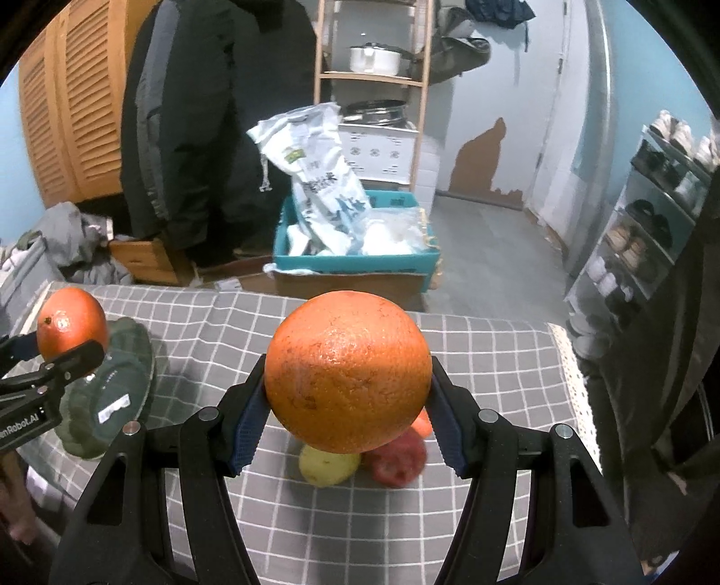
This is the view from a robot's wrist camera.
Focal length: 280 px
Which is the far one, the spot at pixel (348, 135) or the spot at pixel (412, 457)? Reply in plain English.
The spot at pixel (348, 135) is deeper.

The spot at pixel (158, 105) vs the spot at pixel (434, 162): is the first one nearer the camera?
yep

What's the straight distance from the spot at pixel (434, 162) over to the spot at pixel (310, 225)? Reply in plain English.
About 710 mm apart.

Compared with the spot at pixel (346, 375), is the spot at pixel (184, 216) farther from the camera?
yep

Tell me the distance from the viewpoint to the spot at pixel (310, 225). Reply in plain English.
Around 598 mm.

